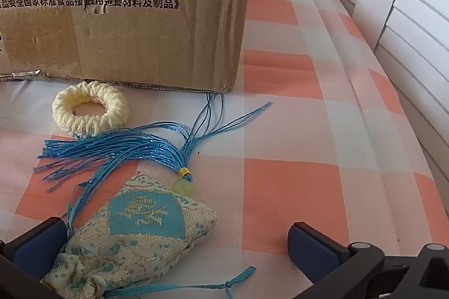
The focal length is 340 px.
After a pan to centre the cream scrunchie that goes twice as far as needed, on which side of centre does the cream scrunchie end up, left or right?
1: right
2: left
1
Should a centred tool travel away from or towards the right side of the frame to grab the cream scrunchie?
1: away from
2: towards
1
